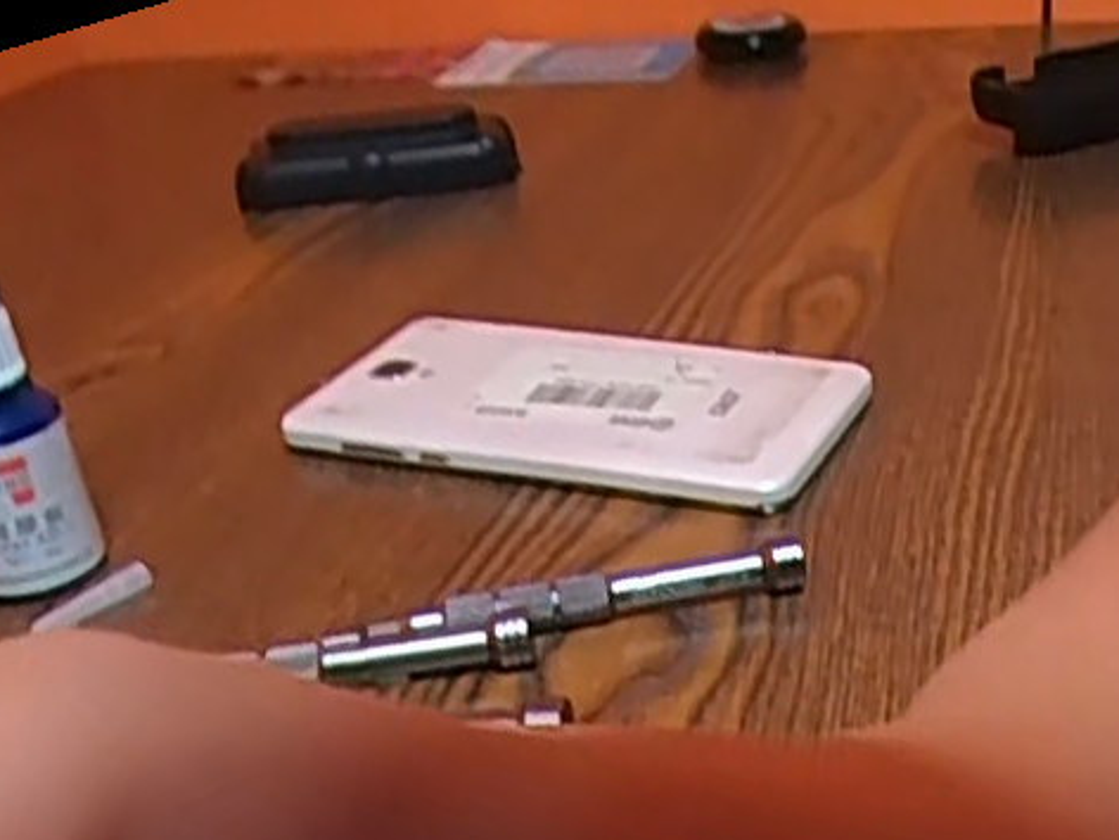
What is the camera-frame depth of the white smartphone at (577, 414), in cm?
39.6
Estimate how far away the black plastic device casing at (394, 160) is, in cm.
60.5
